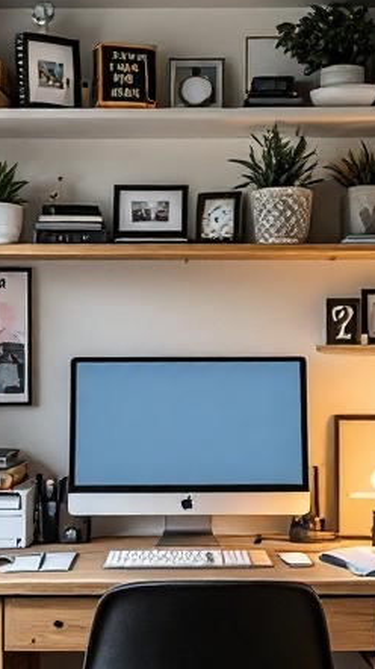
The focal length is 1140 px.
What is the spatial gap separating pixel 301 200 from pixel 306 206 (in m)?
0.02

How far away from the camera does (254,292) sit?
121 inches

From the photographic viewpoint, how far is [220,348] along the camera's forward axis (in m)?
3.07

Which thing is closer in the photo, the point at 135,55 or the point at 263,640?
the point at 263,640

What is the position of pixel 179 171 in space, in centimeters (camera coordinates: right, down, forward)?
(-2, -43, 309)

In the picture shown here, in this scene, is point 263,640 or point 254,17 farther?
point 254,17

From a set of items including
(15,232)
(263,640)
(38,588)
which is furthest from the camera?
(15,232)

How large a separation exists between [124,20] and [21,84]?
382 millimetres

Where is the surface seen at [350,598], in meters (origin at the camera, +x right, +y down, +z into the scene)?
(0.35, 0.57, 2.44)

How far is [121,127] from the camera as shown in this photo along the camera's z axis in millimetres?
2956

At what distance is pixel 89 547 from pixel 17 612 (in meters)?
0.44

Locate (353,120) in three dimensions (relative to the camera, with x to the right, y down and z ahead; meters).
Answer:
(0.41, -0.53, 2.87)

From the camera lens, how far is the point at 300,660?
1.94 m

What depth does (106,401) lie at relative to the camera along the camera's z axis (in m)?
2.89

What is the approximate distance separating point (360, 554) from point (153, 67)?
4.41 feet

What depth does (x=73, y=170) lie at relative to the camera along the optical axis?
10.1ft

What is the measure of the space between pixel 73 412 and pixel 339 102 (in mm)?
1028

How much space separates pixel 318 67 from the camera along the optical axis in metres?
2.98

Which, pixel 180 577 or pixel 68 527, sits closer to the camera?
pixel 180 577

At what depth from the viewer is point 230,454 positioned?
2.86 m

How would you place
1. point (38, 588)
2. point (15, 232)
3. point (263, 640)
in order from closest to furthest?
point (263, 640) → point (38, 588) → point (15, 232)

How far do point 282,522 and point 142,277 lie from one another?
758 millimetres

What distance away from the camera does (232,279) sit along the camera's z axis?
121 inches
